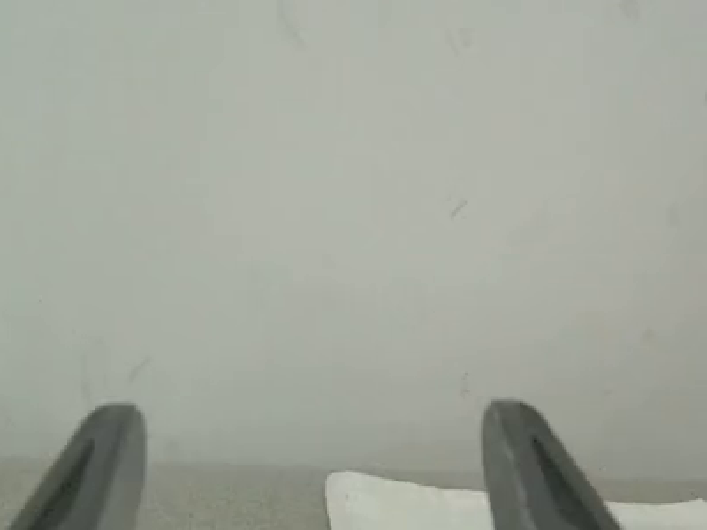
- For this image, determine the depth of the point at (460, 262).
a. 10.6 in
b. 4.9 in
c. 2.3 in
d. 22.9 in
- d
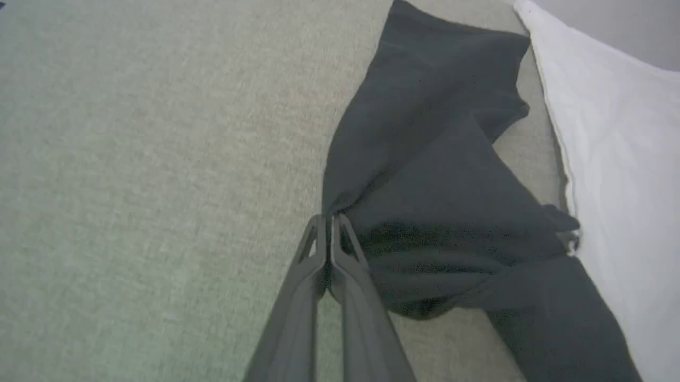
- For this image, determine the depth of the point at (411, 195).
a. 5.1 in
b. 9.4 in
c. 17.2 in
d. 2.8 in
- a
